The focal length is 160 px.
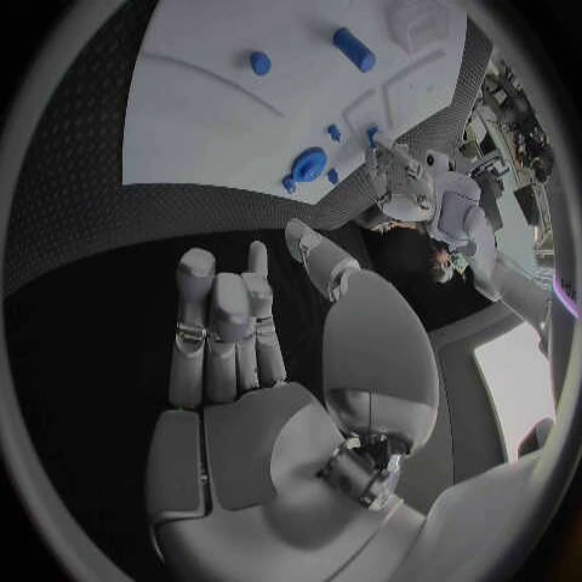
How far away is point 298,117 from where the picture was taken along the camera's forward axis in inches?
5.78

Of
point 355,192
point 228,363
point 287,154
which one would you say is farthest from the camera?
point 355,192

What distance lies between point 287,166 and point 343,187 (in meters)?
0.22

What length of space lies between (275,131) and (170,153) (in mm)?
117

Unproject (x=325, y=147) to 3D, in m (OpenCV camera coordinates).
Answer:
(0.061, -0.177, 0.212)

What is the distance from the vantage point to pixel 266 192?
0.856ft

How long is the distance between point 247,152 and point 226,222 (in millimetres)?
144

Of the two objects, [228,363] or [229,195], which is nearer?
[228,363]

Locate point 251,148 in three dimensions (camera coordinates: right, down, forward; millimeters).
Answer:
(-41, -135, 164)

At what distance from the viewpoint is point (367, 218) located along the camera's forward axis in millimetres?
1427

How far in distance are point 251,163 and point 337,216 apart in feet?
1.61

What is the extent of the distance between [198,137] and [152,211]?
10.7 cm

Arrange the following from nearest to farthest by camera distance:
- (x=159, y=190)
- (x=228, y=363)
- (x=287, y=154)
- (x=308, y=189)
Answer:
(x=228, y=363)
(x=159, y=190)
(x=287, y=154)
(x=308, y=189)

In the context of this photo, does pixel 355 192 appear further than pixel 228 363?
Yes

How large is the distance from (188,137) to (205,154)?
1.15 inches

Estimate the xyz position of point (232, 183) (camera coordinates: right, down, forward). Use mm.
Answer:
(-75, -120, 204)

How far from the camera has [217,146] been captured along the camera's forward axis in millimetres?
139

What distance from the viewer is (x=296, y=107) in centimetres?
13.4

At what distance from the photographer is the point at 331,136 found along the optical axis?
17.9cm

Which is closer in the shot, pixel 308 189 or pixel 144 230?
pixel 144 230

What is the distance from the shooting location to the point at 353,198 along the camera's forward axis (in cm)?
47.9

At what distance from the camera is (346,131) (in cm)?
19.0

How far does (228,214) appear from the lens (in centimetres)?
27.0
